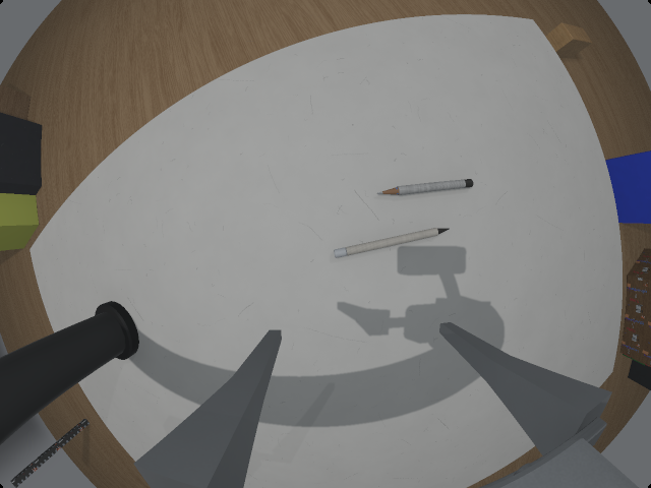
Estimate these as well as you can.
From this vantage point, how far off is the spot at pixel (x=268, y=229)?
26.4 centimeters

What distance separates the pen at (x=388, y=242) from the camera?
25.4 centimeters

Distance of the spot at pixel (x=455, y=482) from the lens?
29.2 centimeters

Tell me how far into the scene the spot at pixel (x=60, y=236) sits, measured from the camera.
27.2 centimeters

